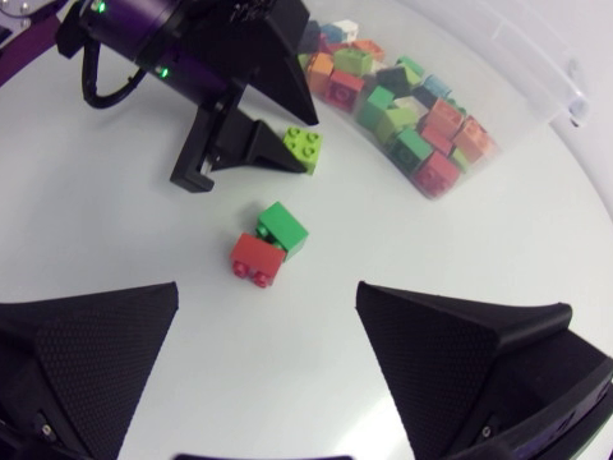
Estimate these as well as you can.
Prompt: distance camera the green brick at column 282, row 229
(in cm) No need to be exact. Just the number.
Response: 19

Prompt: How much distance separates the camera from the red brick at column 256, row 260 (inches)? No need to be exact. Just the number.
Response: 7

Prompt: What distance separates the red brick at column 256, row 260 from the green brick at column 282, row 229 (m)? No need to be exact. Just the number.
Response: 0.03

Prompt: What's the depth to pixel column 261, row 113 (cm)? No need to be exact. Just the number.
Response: 26

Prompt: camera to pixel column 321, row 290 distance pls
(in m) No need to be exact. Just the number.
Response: 0.21

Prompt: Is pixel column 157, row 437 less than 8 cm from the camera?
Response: no

